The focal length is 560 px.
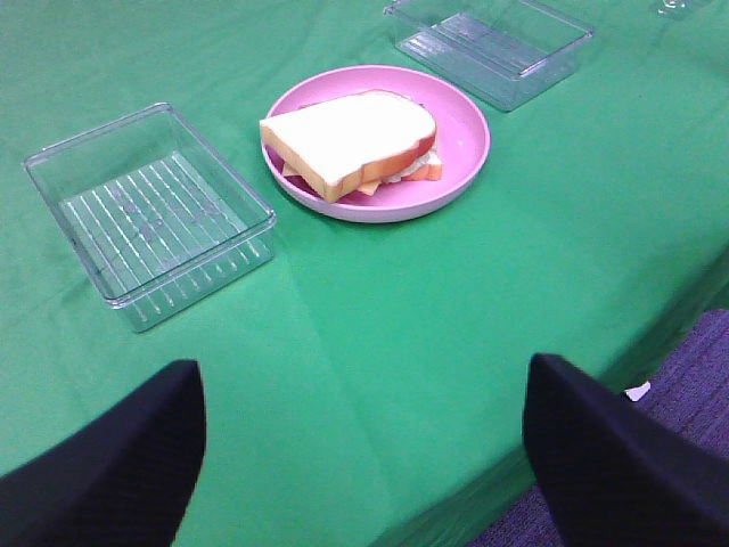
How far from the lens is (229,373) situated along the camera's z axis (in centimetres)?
39.6

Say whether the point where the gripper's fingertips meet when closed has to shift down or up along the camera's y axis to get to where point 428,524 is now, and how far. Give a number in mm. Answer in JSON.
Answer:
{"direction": "down", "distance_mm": 142}

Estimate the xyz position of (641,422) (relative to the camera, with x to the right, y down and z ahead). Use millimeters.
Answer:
(44, 27, 89)

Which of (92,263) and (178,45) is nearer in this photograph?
(92,263)

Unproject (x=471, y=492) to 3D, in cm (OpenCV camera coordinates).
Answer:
(7.0, 15.7, 36.5)

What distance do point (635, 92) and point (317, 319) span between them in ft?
1.437

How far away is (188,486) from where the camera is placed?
0.110 m

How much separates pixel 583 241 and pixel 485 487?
22.0 cm

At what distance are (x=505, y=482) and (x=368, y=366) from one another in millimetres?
122

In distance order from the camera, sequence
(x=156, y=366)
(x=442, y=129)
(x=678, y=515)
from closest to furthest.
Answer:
(x=678, y=515)
(x=156, y=366)
(x=442, y=129)

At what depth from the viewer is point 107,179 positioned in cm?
52.5

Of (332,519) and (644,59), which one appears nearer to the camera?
(332,519)

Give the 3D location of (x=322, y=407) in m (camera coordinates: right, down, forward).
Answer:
(-0.026, 0.107, 0.380)

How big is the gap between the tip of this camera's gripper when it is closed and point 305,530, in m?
0.251

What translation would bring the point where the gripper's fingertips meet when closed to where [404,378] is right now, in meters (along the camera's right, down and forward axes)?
(0.030, 0.059, 0.272)

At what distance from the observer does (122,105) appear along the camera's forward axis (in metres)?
0.600

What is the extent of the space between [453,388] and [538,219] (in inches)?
7.21

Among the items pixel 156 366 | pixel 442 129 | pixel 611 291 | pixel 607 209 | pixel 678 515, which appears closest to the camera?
pixel 678 515

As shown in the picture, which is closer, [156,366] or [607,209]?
[156,366]

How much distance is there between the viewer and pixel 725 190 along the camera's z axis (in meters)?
0.516

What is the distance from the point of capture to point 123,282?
447 mm

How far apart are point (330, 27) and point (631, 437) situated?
69.4 centimetres

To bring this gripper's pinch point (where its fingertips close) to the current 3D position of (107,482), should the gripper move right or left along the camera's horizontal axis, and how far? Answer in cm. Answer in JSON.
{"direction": "left", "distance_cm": 3.5}

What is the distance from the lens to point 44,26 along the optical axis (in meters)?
0.708

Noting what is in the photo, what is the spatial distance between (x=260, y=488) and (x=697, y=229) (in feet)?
1.344

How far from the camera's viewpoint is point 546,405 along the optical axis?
10.9 cm

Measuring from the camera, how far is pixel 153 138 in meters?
0.533
